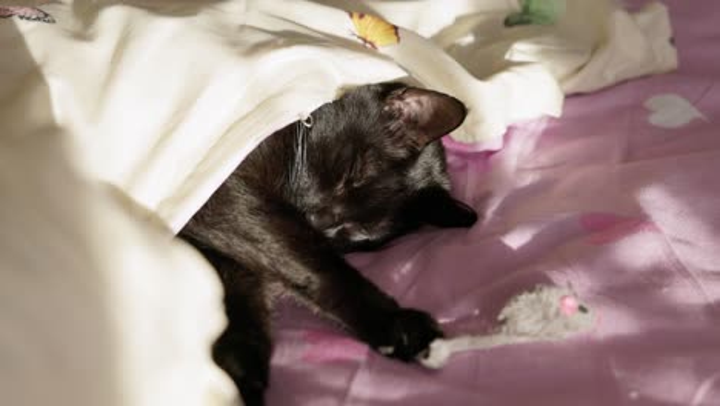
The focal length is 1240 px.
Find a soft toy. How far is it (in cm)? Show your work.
Location: (522, 323)
Edge pixels: (420, 357), (585, 305)
Span in the image = √((585 - 420)² + (357 - 305)²) = 173 px
Actual span ≈ 12.0 cm
Distance from the camera = focal length × actual span / span in the image = 1240 × 12.0 / 173 = 86.0 cm
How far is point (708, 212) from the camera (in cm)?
93.4
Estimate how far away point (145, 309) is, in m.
0.80
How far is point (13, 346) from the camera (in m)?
0.72
